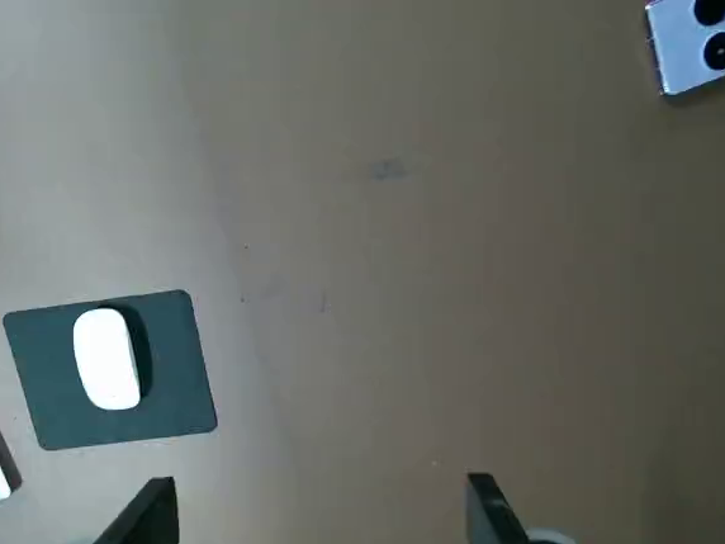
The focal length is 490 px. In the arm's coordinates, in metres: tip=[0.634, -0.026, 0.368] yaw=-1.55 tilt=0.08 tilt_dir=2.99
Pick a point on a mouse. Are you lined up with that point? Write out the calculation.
Mouse: pixel (105, 360)
Where the gripper would land: (350, 289)
Error right in the image ≈ -0.260 m
Error up in the image ≈ -0.072 m
Image right, in the arm's axes = (cos(yaw), sin(yaw)) = (cos(-1.55), sin(-1.55)) = (0.021, -1.000)
Image up, in the arm's axes = (-sin(yaw), cos(yaw)) = (1.000, 0.021)
Move = error right × image right + error up × image up = -0.260 × (0.021, -1.000) + (-0.072) × (1.000, 0.021) = (-0.077, 0.258) m
New position = tip + move = (0.634, -0.026) + (-0.077, 0.258) = (0.557, 0.232) m
Length of the move = √((-0.077)² + 0.258²) = 0.269 m
Lined up (within 0.02 m)? 0.269 ≥ 0.02, so no
